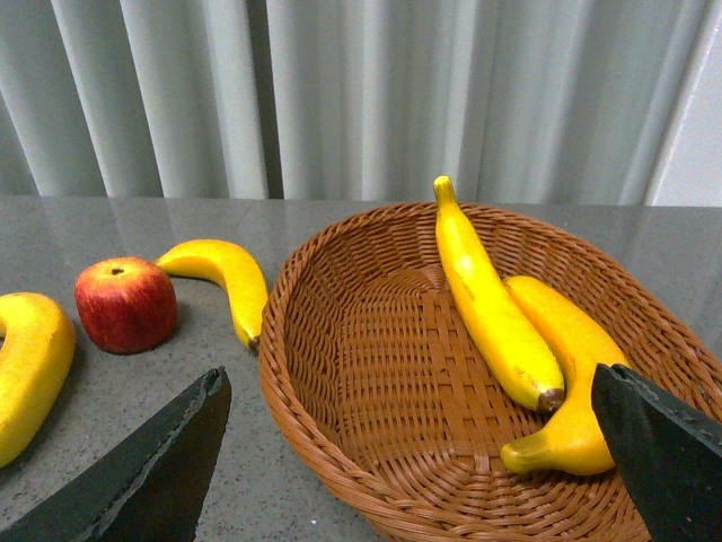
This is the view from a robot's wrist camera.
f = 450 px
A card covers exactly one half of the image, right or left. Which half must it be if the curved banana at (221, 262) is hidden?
left
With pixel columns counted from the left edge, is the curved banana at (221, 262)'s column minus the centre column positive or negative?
negative
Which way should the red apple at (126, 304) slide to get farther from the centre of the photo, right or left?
left
